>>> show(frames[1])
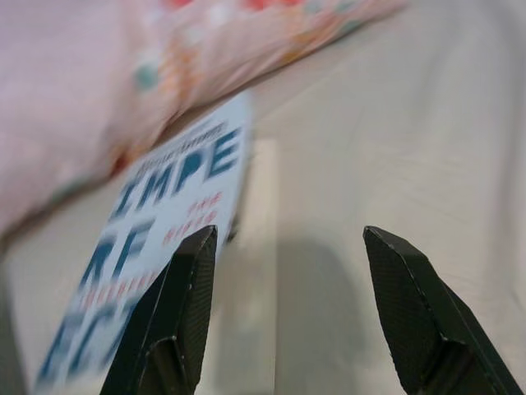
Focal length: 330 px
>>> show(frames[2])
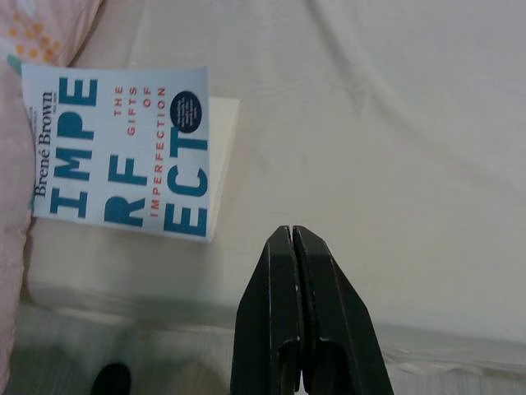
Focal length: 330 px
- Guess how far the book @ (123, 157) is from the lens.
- 0.311 m.
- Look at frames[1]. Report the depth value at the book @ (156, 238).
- 0.220 m.
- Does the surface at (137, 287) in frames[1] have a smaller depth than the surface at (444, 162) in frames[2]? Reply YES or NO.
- YES.
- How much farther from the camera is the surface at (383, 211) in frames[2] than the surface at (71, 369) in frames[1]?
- 0.110 m.
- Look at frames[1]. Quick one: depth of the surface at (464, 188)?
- 0.242 m.
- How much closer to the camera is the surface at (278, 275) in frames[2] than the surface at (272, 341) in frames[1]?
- 0.111 m.
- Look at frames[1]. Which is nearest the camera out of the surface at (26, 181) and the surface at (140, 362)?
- The surface at (140, 362).
